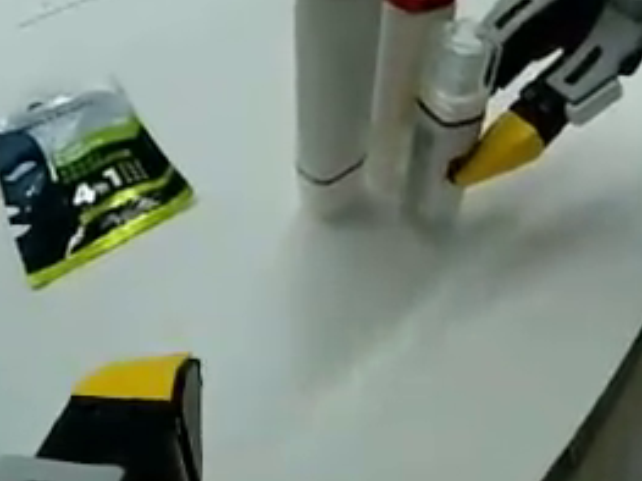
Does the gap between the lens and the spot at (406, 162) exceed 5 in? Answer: Yes
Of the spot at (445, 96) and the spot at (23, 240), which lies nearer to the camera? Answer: spot at (445, 96)
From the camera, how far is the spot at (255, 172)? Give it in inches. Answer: 12.9
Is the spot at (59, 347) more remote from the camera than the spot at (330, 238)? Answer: No
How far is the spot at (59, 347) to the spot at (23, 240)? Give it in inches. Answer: 3.1
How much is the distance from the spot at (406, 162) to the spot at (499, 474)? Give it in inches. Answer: 7.3
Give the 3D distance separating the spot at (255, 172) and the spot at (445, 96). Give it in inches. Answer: 5.7
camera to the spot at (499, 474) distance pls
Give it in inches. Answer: 8.2
